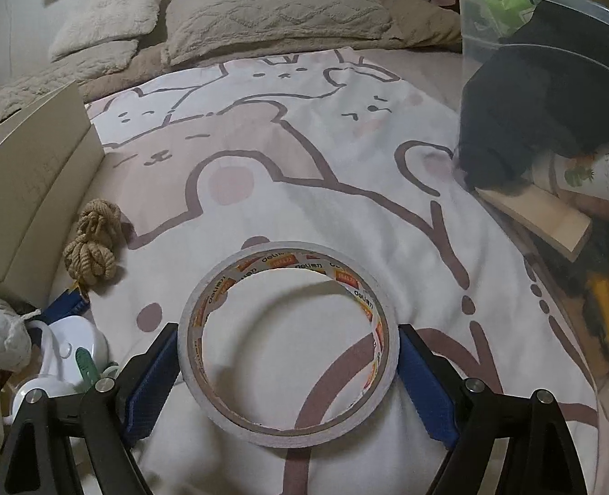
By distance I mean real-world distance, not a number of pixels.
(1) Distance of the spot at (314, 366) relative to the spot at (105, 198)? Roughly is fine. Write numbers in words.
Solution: Twenty-seven centimetres
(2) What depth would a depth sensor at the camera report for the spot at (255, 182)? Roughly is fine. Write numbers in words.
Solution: Twenty-four centimetres
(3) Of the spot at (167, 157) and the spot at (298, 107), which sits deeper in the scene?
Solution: The spot at (298, 107)
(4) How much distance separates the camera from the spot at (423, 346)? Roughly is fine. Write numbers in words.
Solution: Nine centimetres
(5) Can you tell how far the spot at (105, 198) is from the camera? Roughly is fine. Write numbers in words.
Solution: Twenty-four centimetres
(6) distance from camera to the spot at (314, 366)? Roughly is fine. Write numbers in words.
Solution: Thirteen centimetres
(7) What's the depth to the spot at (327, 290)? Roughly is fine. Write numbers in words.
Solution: Sixteen centimetres
